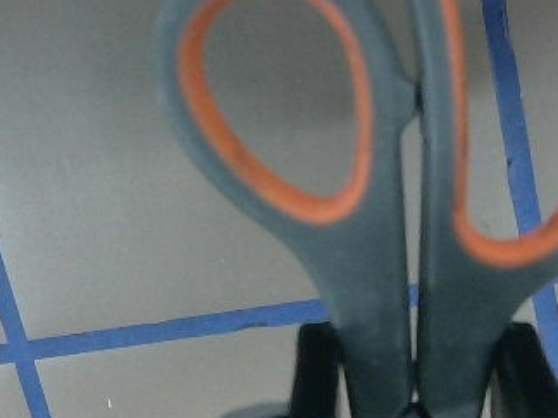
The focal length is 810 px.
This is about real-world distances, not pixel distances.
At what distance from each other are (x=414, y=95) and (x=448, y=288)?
3.4 cm

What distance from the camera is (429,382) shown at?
14.5 cm

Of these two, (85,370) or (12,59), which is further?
(85,370)

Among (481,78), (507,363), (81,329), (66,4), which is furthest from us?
(81,329)

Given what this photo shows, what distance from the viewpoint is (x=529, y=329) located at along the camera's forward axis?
14.5 cm

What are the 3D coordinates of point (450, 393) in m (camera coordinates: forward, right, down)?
(0.145, 0.031, 0.033)

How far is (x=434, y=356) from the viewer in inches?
5.64

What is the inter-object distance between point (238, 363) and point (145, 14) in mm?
157

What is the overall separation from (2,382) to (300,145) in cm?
18.3

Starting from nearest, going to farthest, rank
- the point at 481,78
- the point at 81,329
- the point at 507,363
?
the point at 507,363
the point at 481,78
the point at 81,329

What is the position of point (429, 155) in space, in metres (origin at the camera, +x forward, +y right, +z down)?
(0.138, 0.026, -0.009)

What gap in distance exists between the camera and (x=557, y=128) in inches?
12.23

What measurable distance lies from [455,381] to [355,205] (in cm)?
3.8

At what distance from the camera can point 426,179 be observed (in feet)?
0.455

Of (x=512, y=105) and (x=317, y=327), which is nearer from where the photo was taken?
(x=317, y=327)

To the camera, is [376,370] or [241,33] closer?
[376,370]

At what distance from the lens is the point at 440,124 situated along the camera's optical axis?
13.6 cm

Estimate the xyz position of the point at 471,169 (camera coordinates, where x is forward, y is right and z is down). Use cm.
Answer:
(32.3, 7.8, -1.6)

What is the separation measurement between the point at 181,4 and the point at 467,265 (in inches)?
7.96

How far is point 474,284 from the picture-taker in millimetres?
139

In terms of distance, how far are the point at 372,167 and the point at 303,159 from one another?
20.1 cm

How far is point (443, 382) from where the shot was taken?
0.144 m

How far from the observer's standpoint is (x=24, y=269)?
1.231 feet
